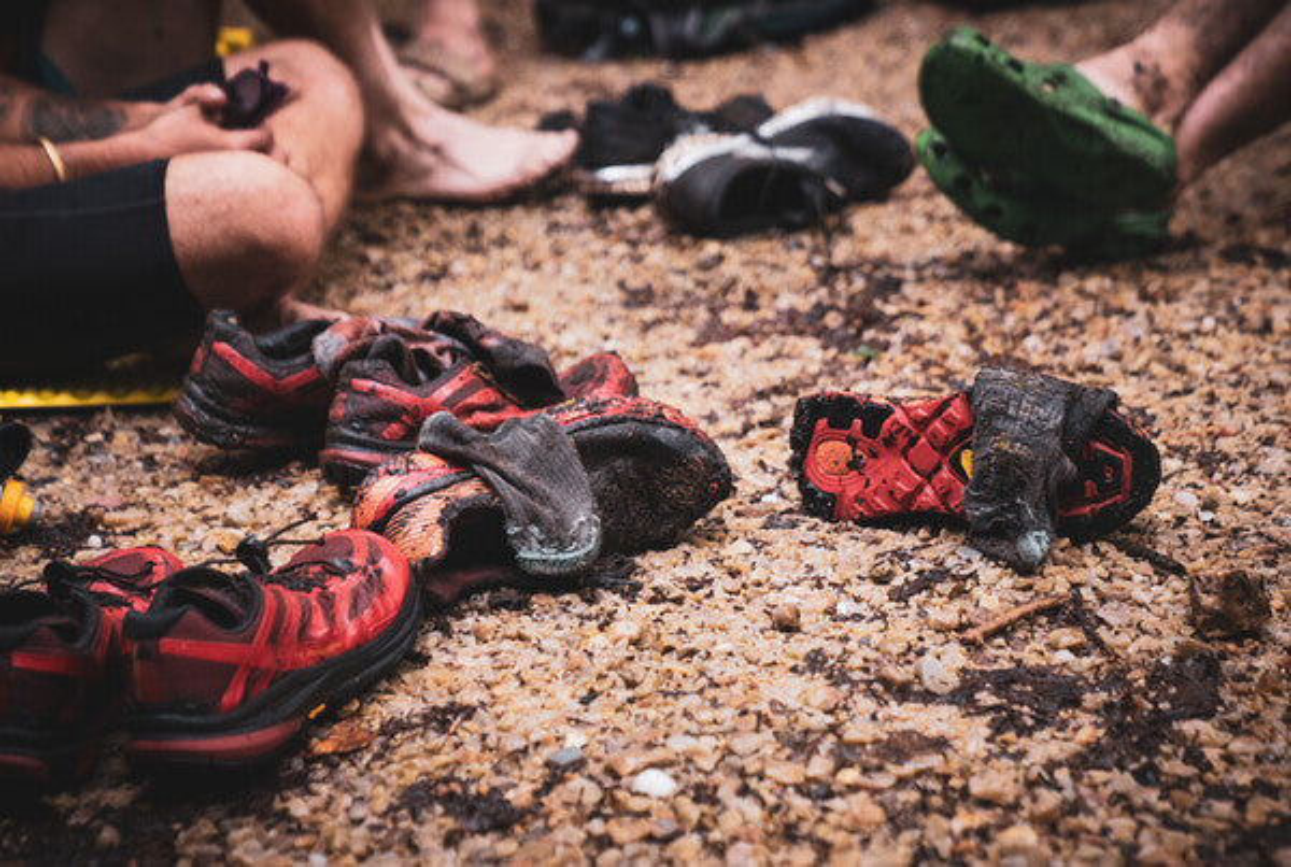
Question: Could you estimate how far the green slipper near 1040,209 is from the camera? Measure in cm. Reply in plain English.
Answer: From where the picture was taken, the green slipper near 1040,209 is about 122.7 cm away.

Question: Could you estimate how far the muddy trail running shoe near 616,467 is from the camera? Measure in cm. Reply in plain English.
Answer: From where the picture was taken, the muddy trail running shoe near 616,467 is about 89.7 cm away.

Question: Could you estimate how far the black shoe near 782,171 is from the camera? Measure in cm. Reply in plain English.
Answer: From where the picture was taken, the black shoe near 782,171 is about 140.4 cm away.

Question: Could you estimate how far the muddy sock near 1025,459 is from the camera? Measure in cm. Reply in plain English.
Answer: From where the picture was taken, the muddy sock near 1025,459 is about 84.8 cm away.

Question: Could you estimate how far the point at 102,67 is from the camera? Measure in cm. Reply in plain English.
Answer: From where the picture was taken, the point at 102,67 is about 131.4 cm away.

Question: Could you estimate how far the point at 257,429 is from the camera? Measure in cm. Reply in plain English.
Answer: From where the picture was taken, the point at 257,429 is about 101.7 cm away.

